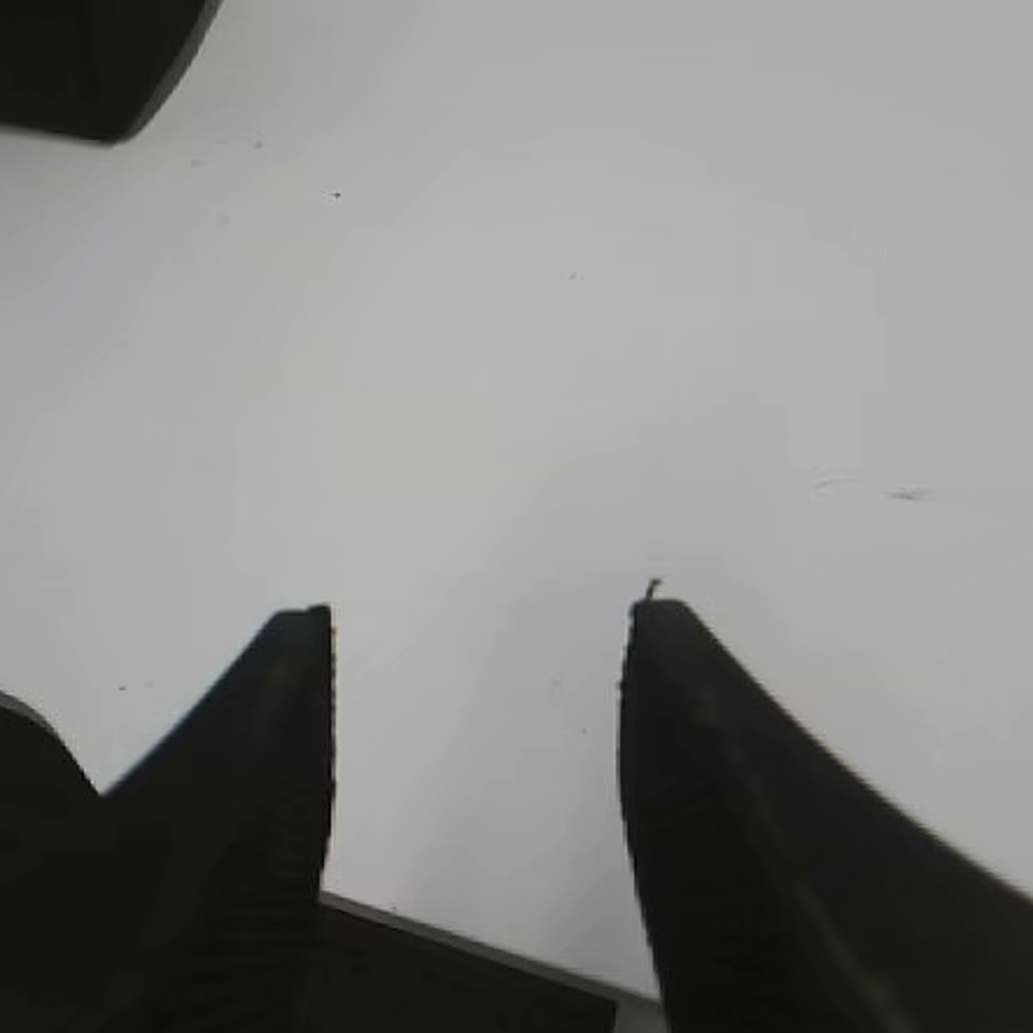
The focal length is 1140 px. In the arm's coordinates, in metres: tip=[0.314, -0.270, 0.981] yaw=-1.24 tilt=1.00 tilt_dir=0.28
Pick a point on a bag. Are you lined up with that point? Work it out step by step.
Bag: at (1, 38)
Where the gripper would land if lowered straight down: (410, 995)
Error right in the picture ~ -0.153 m
Error up in the picture ~ 0.313 m
Picture right, in the arm's axes = (cos(yaw), sin(yaw)) = (cos(-1.24), sin(-1.24)) = (0.325, -0.946)
Picture up, in the arm's axes = (-sin(yaw), cos(yaw)) = (0.946, 0.325)
Move = error right * picture right + error up * picture up = -0.153 * (0.325, -0.946) + 0.313 * (0.946, 0.325) = (0.246, 0.246) m
New position = tip + move = (0.314, -0.270) + (0.246, 0.246) = (0.560, -0.024) m
Distance to move = sqrt(0.246**2 + 0.246**2) = 0.348 m
Lined up (within 0.02 m)? 0.348 >= 0.02, so no
